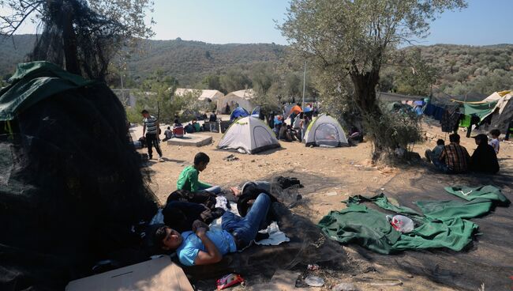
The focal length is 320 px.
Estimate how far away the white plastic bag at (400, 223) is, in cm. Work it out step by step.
Endpoints: (386, 216), (414, 226)
Actual span ≈ 41.7 cm
Apparent span = √((414 − 386)² + (226 − 216)²) = 30 px
Depth = focal length × actual span ÷ apparent span = 320 × 41.7 ÷ 30 = 444.8 cm
